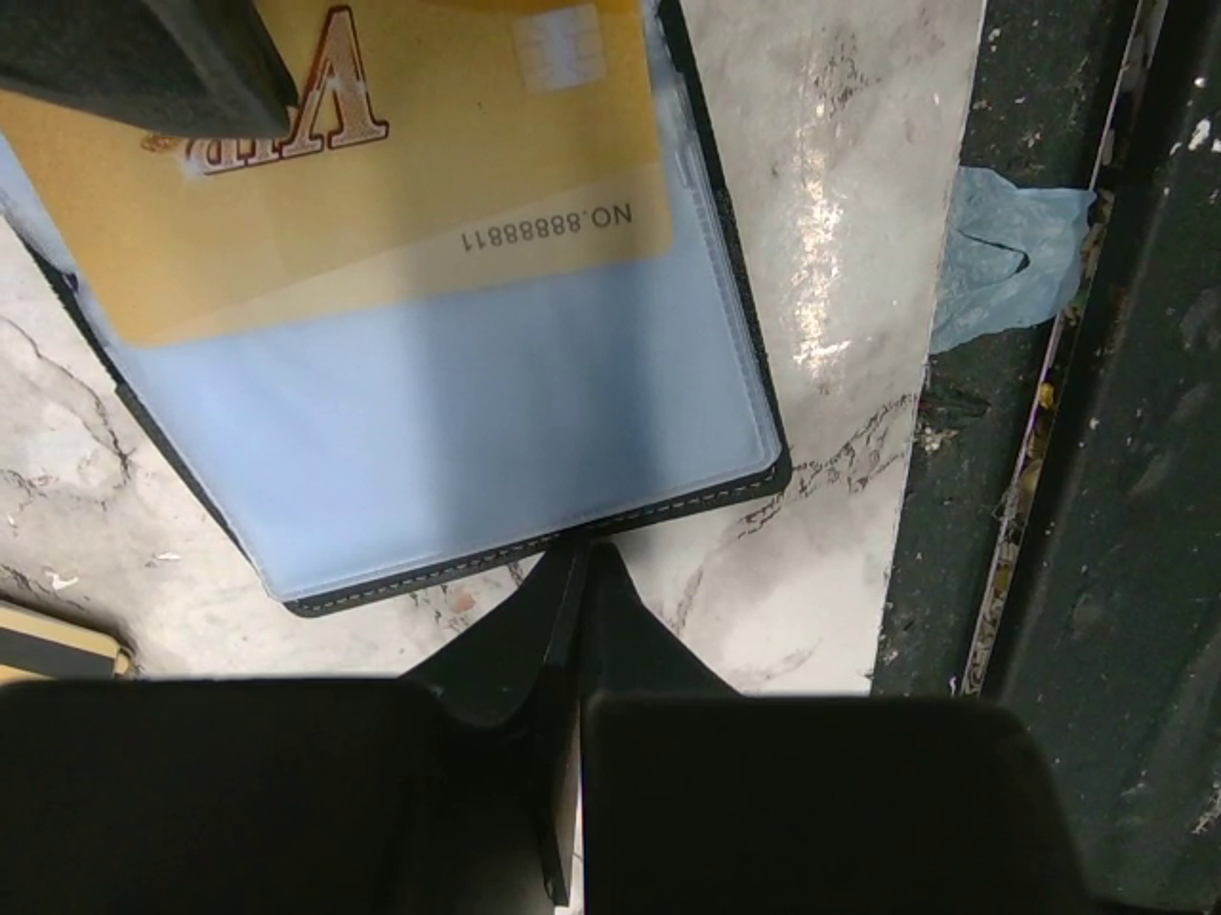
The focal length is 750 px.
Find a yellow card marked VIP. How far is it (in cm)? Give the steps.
Position in the image: (472, 147)
Edge pixels: (44, 202), (649, 95)
Size in the image = √((649 − 44)² + (202 − 95)²) = 614 px
Physical size ≈ 8.3 cm
Distance from the camera = focal length × physical size / size in the image = 750 × 8.3 / 614 = 10.1 cm
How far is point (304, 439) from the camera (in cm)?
12.1
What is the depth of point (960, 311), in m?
0.14
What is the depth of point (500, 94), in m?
0.10
